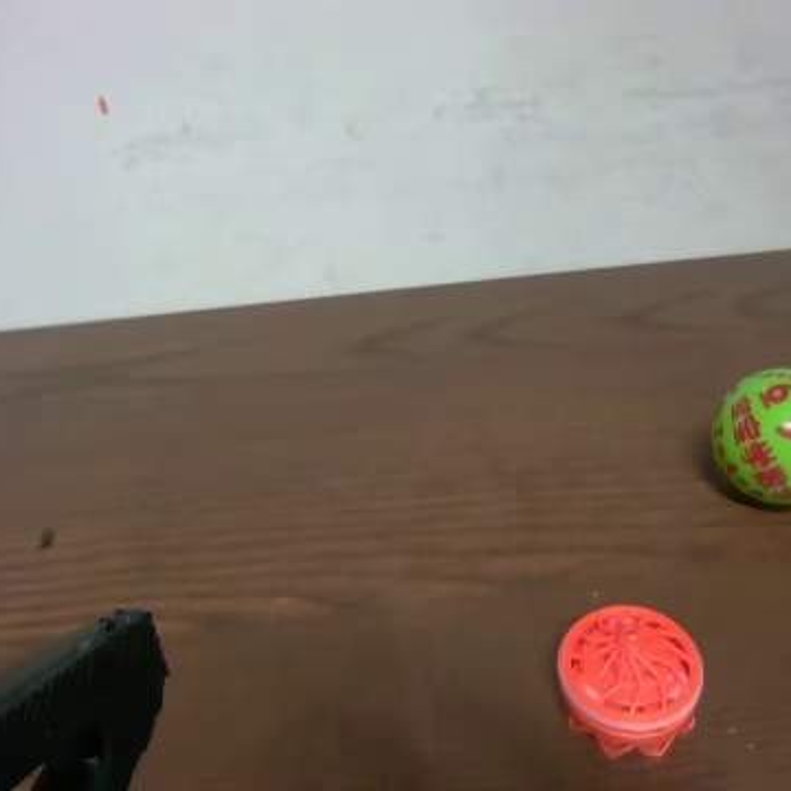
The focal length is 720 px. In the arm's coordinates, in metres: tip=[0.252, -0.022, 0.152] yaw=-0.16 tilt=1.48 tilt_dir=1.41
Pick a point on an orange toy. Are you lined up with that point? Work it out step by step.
Orange toy: at (629, 658)
Where the gripper would land, going straight down: below the picture
Gap right in the picture: about 0.045 m
Gap up in the picture: about 0.108 m
Picture right, in the arm's axes = (cos(yaw), sin(yaw)) = (cos(-0.16), sin(-0.16)) = (0.987, -0.159)
Picture up, in the arm's axes = (-sin(yaw), cos(yaw)) = (0.159, 0.987)
Move = gap right * picture right + gap up * picture up = 0.045 * (0.987, -0.159) + 0.108 * (0.159, 0.987) = (0.062, 0.099) m
Target = tip + move = (0.252, -0.022) + (0.062, 0.099) = (0.314, 0.077) m
Length of the move = sqrt(0.062^2 + 0.099^2) = 0.117 m
Lined up (within 0.02 m)? 0.117 >= 0.02, so no
